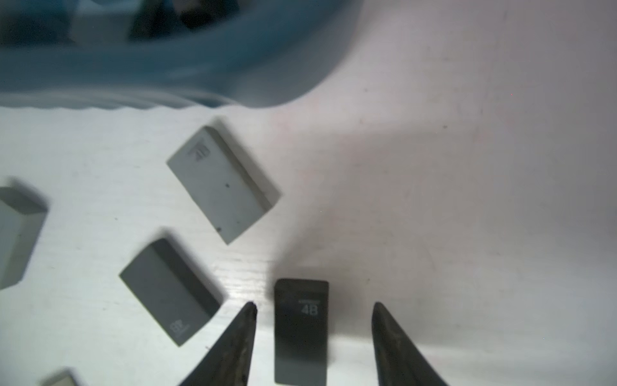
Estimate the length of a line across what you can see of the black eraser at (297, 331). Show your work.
Physical size ≈ 2.4 cm
Edge pixels: (274, 331), (327, 333)
Apparent size = √((327 - 274)² + (333 - 331)²) = 53 px
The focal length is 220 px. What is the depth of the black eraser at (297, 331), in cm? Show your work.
Distance = focal length · physical size / apparent size = 220 · 2.4 / 53 = 10.0 cm
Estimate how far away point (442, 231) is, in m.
0.098
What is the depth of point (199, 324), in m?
0.104
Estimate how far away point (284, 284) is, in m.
0.101
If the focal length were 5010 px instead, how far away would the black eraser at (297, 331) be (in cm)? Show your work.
Distance = focal length · physical size / apparent size = 5010 · 2.4 / 53 = 226.9 cm
